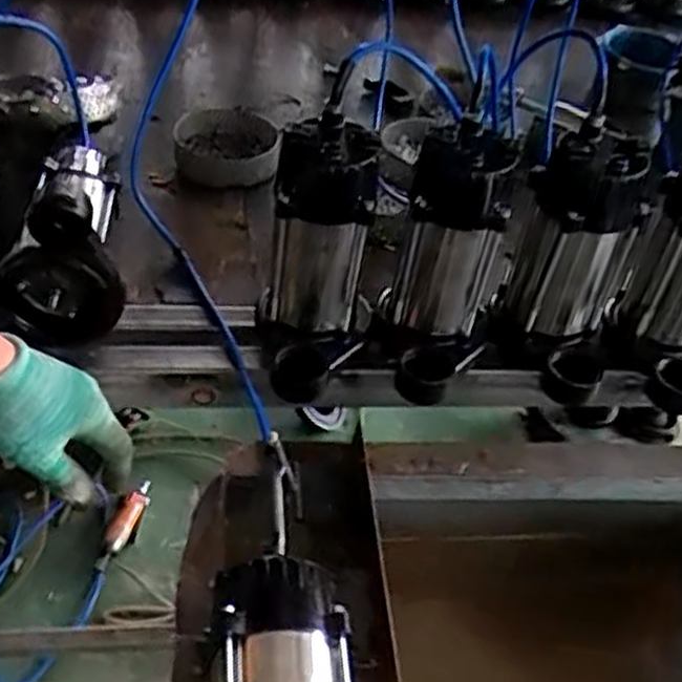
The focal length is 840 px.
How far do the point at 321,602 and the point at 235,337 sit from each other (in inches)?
14.38

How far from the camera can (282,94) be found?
4.078ft

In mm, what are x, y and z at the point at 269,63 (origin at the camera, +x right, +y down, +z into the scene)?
(-112, -431, 1301)

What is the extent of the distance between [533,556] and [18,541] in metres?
1.02

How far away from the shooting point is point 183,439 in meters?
1.72

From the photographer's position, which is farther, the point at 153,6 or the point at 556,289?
the point at 153,6

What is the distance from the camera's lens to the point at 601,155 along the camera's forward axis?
2.548 ft

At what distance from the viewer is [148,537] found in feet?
5.20

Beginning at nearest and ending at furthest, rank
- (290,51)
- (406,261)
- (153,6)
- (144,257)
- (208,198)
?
(406,261)
(144,257)
(208,198)
(290,51)
(153,6)

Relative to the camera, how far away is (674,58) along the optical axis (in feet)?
4.62

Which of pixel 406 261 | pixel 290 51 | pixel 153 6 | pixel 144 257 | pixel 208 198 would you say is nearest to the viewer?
pixel 406 261

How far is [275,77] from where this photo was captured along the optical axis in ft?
4.20

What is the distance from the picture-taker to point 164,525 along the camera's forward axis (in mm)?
1606

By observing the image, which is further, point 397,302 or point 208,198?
point 208,198

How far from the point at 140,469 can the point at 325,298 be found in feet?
3.29

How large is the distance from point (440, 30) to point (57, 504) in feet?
3.60

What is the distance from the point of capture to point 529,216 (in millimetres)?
862

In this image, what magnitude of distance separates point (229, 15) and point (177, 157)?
0.47 m

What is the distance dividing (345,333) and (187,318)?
0.17m

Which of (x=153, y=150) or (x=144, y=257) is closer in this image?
(x=144, y=257)

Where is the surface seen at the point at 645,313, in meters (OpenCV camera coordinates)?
(0.319, -0.029, 0.892)

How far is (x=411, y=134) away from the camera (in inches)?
46.36

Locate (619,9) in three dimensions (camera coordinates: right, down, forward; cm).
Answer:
(55.8, -66.4, 169.3)
